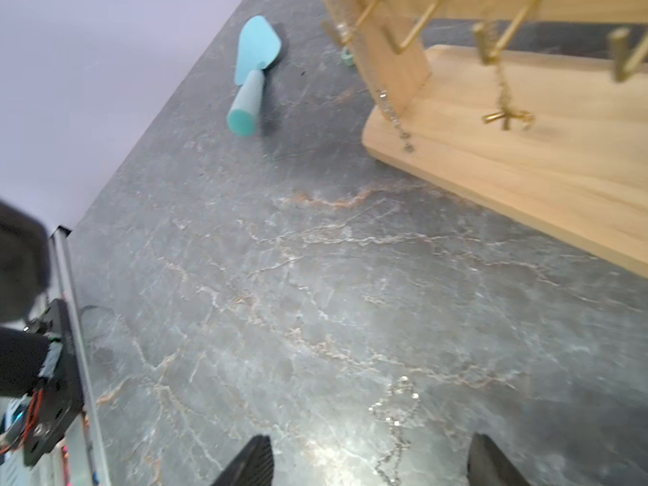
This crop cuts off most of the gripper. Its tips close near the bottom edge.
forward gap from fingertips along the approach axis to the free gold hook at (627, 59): 1.2 in.
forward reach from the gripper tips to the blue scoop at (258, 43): 15.9 in.
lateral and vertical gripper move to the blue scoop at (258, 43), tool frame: 5.3 in to the left; 5.6 in up.
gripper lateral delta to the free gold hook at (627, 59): 2.5 in to the right.
